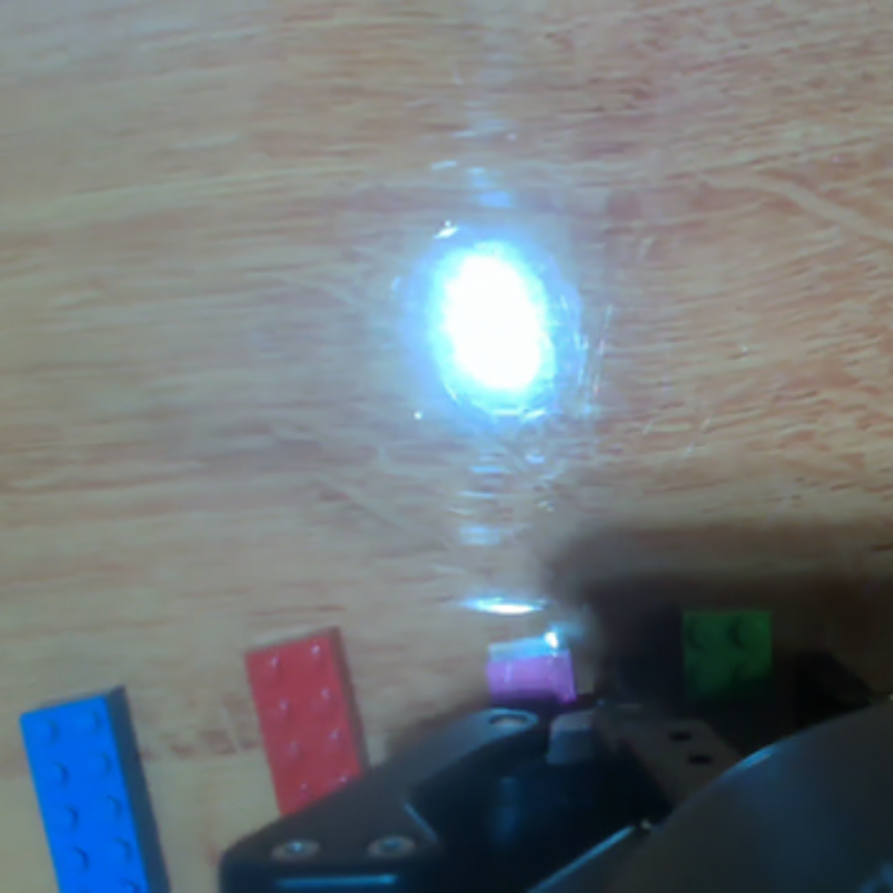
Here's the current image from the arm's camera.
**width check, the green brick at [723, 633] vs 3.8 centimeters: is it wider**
No.

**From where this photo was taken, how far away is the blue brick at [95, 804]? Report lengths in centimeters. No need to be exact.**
21 centimeters.

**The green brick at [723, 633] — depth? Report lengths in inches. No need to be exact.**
I'd estimate 8 inches.

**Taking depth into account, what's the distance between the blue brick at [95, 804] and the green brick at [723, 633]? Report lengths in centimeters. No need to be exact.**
Best guess: 12 centimeters.

